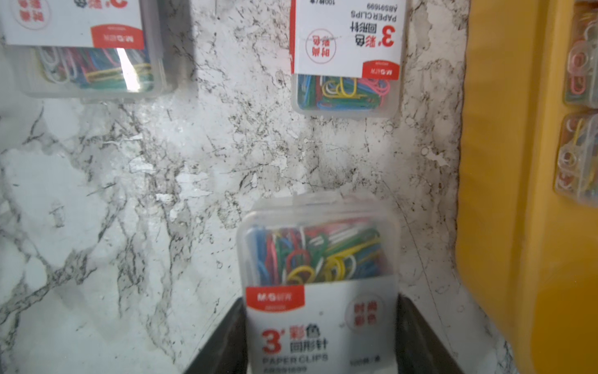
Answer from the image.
**Depth reading at the clip case @ 318,251? Measure in m. Tell me briefly.**
Depth: 0.086 metres.

**What's the range from the camera to the surface at 7,146? Measure in m. Tell me briefly.**
Roughly 0.143 metres from the viewpoint.

**Please compare the surface at 44,307 and the surface at 292,280 and say which is nearer to the camera. Tell me briefly.**
Pretty sure it's the surface at 292,280.

